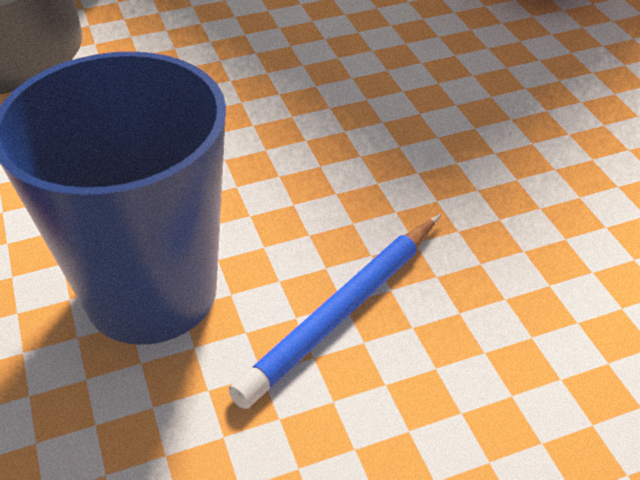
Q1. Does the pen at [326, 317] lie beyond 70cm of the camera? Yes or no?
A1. no

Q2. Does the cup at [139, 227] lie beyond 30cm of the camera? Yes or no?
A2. no

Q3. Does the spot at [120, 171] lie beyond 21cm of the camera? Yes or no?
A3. yes

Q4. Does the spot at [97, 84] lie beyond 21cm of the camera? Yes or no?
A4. yes

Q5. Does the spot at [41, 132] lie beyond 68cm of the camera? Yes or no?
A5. no

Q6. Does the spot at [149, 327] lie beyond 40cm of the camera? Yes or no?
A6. no

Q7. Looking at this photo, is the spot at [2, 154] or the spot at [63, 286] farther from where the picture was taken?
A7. the spot at [63, 286]

